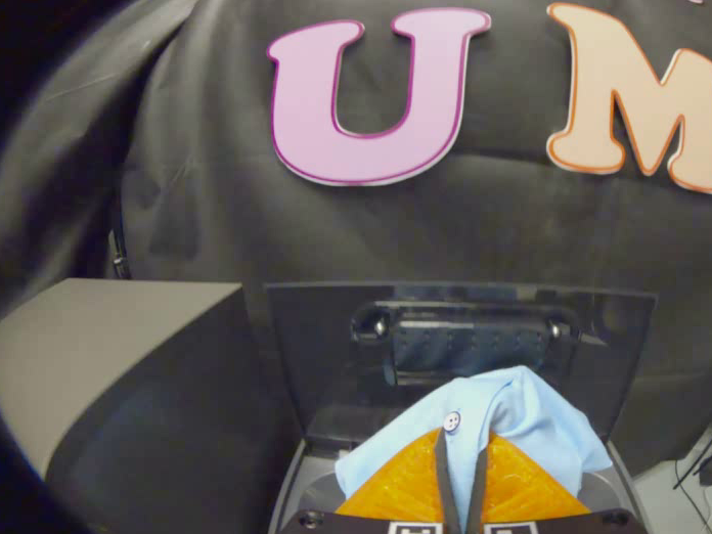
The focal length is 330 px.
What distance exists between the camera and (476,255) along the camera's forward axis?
1.394 feet

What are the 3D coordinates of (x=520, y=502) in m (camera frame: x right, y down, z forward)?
(0.039, 0.075, 0.062)

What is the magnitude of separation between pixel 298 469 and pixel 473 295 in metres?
0.292

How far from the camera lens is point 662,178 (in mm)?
307

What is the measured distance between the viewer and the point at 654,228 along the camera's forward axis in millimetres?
332

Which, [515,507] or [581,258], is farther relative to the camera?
[581,258]

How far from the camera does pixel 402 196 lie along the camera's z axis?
0.429m

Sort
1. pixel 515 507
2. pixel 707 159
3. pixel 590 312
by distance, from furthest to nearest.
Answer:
pixel 707 159 > pixel 590 312 > pixel 515 507

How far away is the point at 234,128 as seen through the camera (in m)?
0.471

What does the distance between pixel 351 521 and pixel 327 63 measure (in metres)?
0.526

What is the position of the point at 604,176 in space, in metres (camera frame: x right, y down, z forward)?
(0.311, -0.151, 0.339)

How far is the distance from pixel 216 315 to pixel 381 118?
33.0 centimetres

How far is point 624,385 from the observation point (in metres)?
0.224

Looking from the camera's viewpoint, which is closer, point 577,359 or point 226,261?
point 577,359

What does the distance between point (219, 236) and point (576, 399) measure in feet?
1.835

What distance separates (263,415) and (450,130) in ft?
1.440

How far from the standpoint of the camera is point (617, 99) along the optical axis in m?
0.292

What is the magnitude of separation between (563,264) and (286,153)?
430 millimetres

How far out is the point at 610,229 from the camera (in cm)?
35.6

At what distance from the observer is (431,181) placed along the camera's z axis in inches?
16.21

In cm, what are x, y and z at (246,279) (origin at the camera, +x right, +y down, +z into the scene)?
(-18.5, 1.9, 53.6)

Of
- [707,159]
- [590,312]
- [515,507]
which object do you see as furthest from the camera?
[707,159]

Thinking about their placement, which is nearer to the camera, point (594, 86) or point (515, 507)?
point (515, 507)
